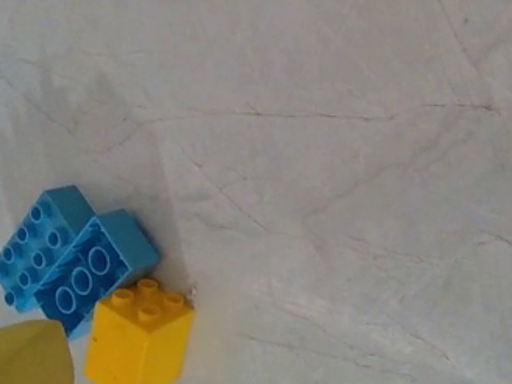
Q1. What does the blue lego near (63,211) measure lengthwise? Roughly is fine. Don't use digits.
A1. Seven centimetres.

Q2. Distance of the blue lego near (63,211) from the lens? Roughly is fine. Don't use digits.
A2. Thirty centimetres.

Q3. From this vantage point, how far off is the yellow-orange lego near (142,323)? Roughly is fine. Don't use digits.
A3. Twenty-six centimetres.

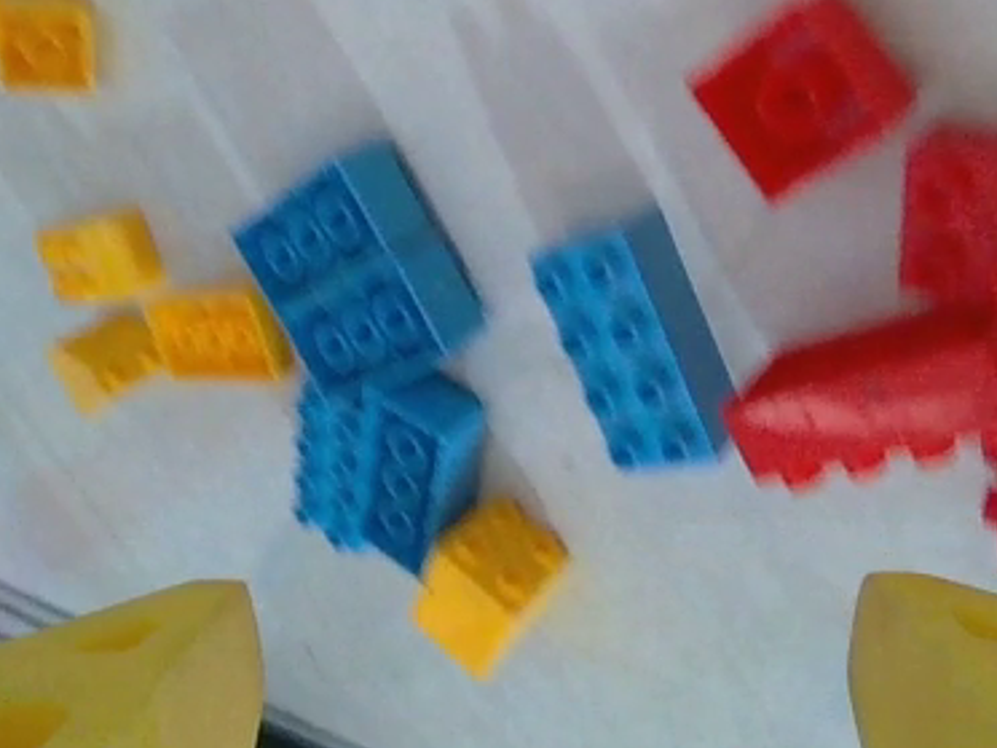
Q4. What does the blue brick near (615,285) measure lengthwise? Roughly is fine. Don't use digits.
A4. Six centimetres.

Q5. Distance of the blue brick near (615,285) from the lens? Roughly is fine. Don't use digits.
A5. Twenty-five centimetres.

Q6. From this vantage point, how far off is the red lego near (810,89)? Roughly is fine. Don't use digits.
A6. Twenty-one centimetres.

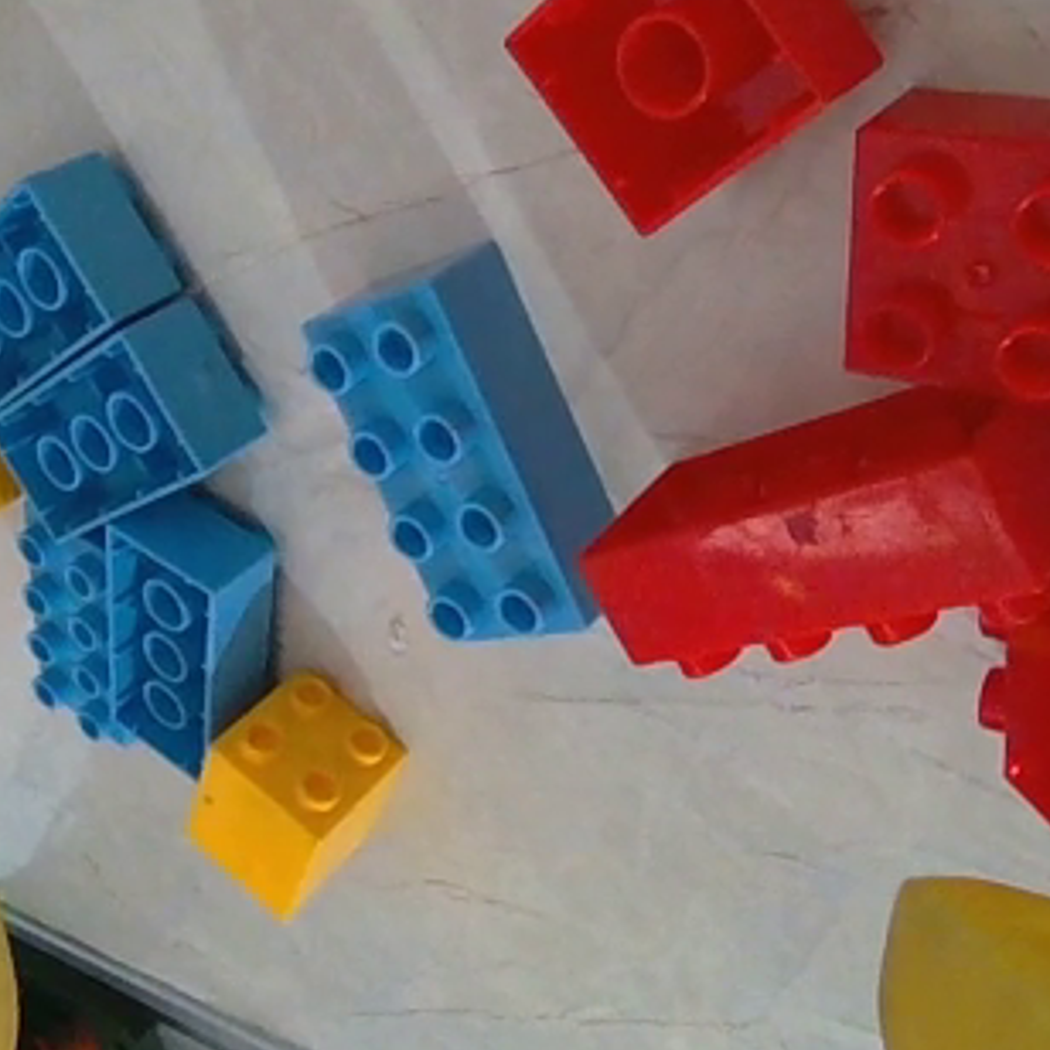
Q7. Distance of the red lego near (697,35) from the lens? Roughly is fine. Don't use digits.
A7. Sixteen centimetres.

Q8. From this vantage point, how far off is the blue brick near (431,366)? Roughly is fine. Don't use digits.
A8. Twenty-one centimetres.

